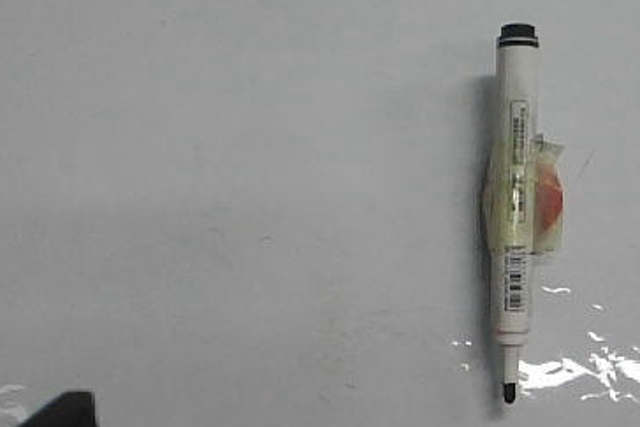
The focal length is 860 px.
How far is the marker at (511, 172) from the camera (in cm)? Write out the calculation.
True size ≈ 13.9 cm
Edge pixels: (508, 403), (514, 25)
Size in the image = √((514 - 508)² + (403 - 25)²) = 378 px
Distance from the camera = focal length · true size / size in the image = 860 · 13.9 / 378 = 31.6 cm
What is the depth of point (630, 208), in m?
0.341
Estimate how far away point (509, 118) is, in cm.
31.8
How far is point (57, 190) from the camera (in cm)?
34.0
